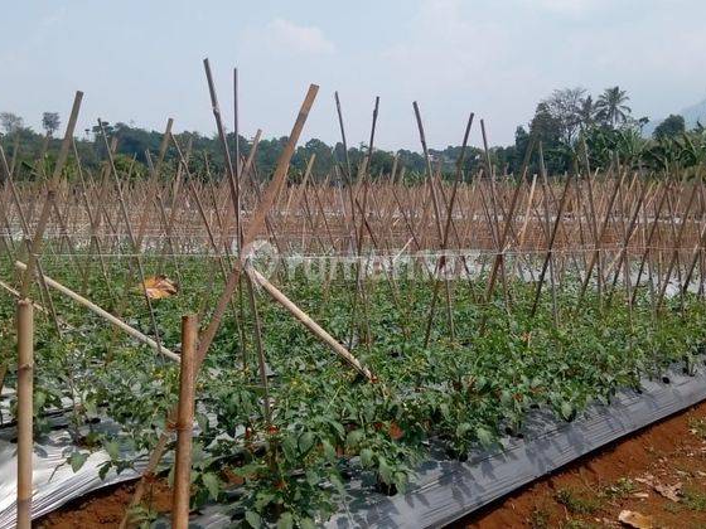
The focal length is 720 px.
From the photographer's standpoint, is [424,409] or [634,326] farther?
[634,326]

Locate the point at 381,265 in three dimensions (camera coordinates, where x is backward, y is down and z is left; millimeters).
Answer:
(-5947, 5, -235)

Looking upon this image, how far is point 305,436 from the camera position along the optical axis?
2285mm

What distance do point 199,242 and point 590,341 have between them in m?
6.33

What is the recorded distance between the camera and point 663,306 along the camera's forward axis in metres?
5.66

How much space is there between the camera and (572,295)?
5.90 m

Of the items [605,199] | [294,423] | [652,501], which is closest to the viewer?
[294,423]

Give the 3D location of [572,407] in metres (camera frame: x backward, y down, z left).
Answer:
(-3.57, 0.71, -1.10)

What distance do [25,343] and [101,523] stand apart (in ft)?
4.26

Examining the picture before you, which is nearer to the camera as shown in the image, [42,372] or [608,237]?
[42,372]

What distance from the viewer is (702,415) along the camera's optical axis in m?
4.75

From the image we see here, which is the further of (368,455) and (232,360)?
(232,360)

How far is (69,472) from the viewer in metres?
2.82

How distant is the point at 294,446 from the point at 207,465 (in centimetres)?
29

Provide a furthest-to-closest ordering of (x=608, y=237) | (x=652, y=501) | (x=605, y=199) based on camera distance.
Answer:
(x=608, y=237) > (x=605, y=199) > (x=652, y=501)

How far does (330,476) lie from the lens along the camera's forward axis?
2321 mm

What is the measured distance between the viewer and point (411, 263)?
250 inches

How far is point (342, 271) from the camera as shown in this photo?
595 centimetres

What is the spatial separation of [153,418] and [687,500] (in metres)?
2.57

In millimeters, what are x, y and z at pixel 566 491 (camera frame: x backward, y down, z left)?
(-3367, 1070, -1004)

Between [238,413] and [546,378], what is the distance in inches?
63.7

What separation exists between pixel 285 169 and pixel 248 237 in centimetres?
30

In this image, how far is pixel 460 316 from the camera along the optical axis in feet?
15.7
